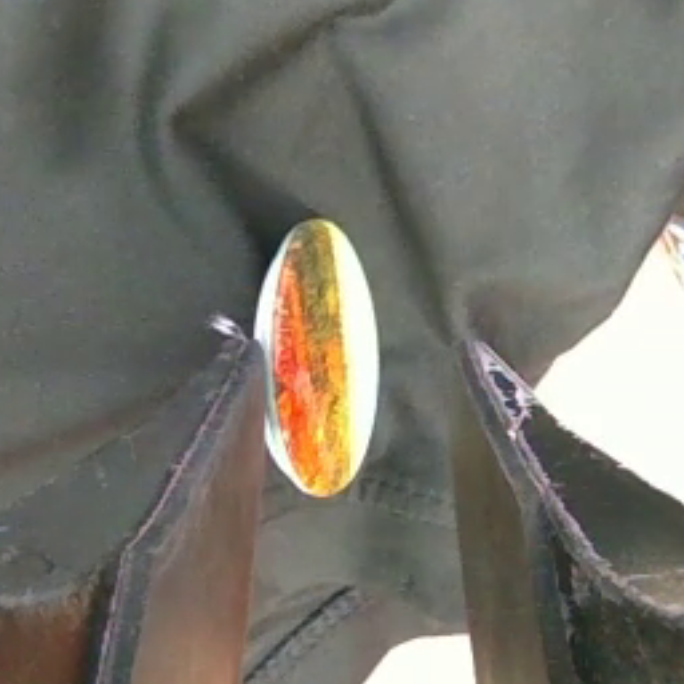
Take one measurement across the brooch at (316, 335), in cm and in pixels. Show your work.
Physical size: about 4.5 cm
Endpoints: (316, 220), (316, 495)
Size in the image = 495 - 220 = 275 px
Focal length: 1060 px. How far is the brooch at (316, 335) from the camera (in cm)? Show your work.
Distance from the camera = focal length * physical size / size in the image = 1060 * 4.5 / 275 = 17.3 cm
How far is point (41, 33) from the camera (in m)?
0.157
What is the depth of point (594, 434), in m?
0.228
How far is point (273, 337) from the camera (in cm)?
16.9
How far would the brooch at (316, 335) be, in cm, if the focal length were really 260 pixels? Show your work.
Distance from the camera = focal length * physical size / size in the image = 260 * 4.5 / 275 = 4.3 cm
